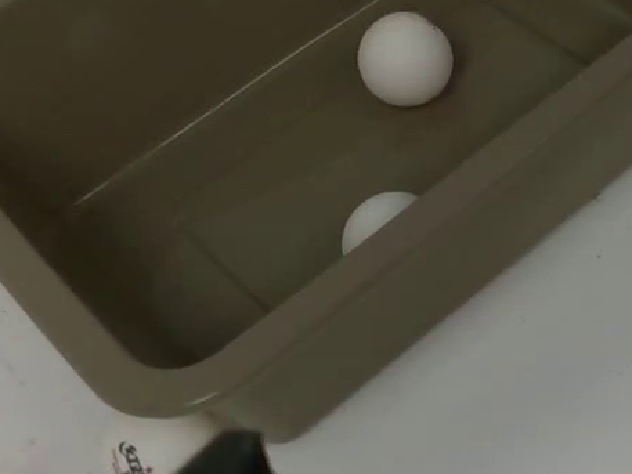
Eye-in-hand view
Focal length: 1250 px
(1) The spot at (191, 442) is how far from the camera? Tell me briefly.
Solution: Depth: 44.4 cm.
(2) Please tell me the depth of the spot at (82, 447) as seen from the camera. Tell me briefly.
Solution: Estimated at 49.8 cm.
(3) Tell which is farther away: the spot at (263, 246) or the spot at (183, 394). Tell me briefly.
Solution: Farther: the spot at (263, 246)
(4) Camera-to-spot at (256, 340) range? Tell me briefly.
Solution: I'd say 37.7 cm.
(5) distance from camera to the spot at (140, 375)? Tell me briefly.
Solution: Around 37.8 cm.
